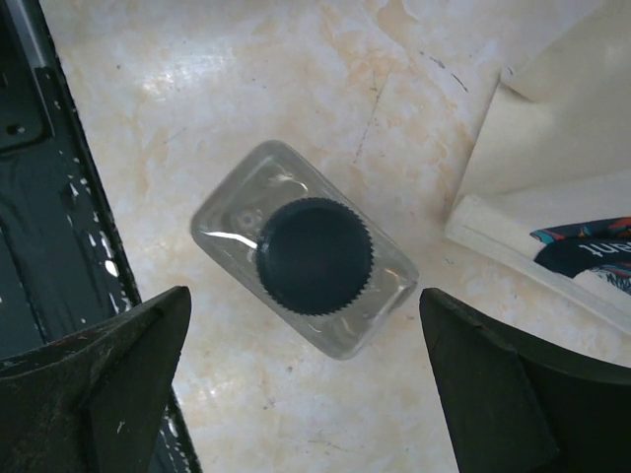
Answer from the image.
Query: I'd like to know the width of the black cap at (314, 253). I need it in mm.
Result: About 33 millimeters.
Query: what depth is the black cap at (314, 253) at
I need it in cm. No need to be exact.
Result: The depth is 11 centimeters.
